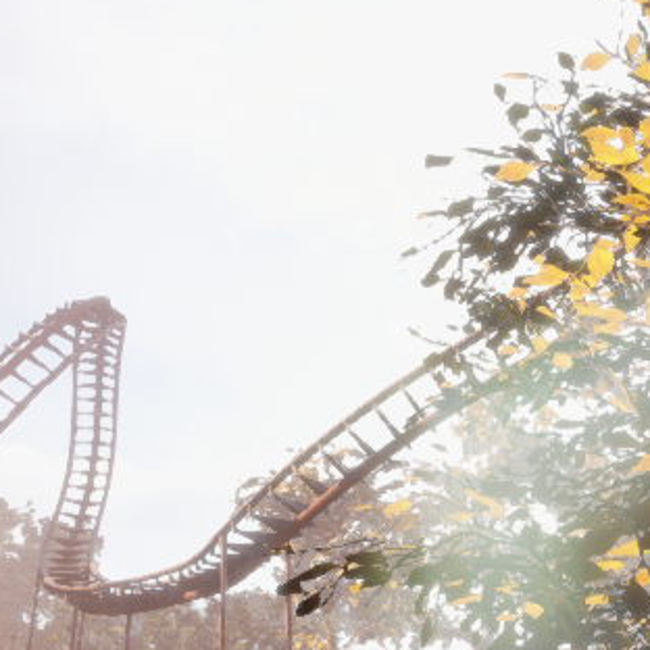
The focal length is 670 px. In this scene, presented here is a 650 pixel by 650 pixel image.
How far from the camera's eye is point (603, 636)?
11.6ft

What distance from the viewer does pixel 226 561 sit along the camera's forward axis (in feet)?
65.3

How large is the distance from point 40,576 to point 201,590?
1193cm

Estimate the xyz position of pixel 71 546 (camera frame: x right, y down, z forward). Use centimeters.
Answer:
(-1293, 1187, 3653)

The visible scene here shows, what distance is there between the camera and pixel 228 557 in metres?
21.1

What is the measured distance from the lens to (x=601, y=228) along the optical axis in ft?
12.7

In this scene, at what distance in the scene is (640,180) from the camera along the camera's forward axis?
12.0ft

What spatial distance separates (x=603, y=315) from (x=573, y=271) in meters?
0.44

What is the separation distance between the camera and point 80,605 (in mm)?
28543

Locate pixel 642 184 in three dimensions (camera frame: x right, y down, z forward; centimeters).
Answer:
(183, -80, 366)

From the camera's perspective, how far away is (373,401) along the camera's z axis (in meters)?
18.5

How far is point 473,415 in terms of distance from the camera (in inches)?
2956

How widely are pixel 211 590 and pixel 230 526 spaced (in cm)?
486

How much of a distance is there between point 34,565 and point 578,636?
87.1 meters

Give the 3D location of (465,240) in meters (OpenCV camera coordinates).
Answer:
(0.95, -0.54, 4.34)

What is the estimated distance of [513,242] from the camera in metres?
4.55
